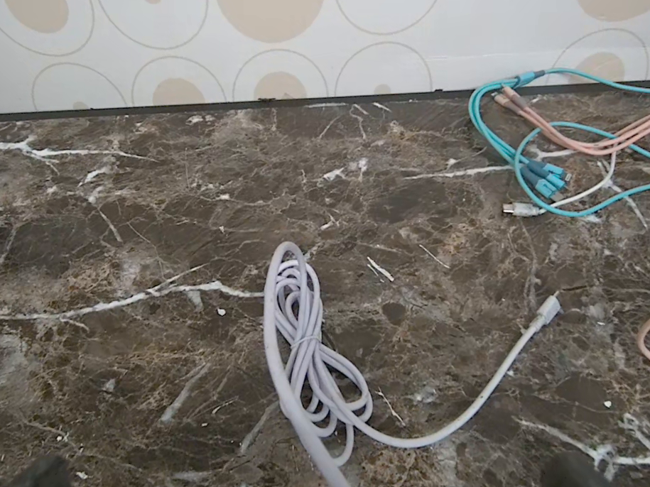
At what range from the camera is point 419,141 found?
0.436m

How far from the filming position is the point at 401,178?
410 mm

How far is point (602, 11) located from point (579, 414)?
1.207ft

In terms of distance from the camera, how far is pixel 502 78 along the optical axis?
0.508m

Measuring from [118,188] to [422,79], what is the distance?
32.4cm

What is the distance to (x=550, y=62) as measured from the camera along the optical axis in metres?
0.499

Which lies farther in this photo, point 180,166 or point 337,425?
point 180,166

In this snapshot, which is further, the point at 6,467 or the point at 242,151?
the point at 242,151

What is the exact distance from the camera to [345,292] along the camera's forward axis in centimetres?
34.6

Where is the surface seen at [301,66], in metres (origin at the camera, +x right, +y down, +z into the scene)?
(-0.026, -0.175, 0.492)

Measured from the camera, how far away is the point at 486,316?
0.333m

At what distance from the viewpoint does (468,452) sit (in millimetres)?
283

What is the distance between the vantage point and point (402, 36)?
474mm

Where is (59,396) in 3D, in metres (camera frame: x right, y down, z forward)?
(-0.172, 0.091, 0.306)

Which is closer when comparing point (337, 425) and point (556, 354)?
point (337, 425)

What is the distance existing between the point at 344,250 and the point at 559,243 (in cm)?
16.1

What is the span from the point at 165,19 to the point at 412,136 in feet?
0.863
